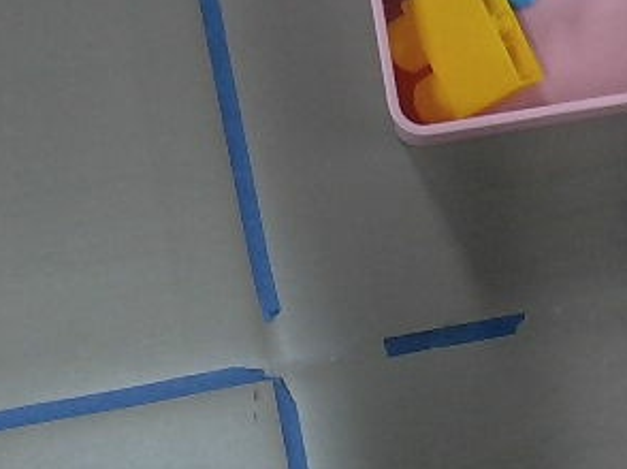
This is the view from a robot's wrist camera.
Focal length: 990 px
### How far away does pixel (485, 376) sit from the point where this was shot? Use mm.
Depth: 508 millimetres.

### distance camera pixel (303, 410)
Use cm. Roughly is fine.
51 centimetres from the camera.

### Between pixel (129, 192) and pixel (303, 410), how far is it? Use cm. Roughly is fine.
Just about 14 centimetres.

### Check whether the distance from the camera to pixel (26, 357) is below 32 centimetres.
No

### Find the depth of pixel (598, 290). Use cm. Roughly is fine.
Its depth is about 51 centimetres.

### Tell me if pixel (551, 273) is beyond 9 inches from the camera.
Yes

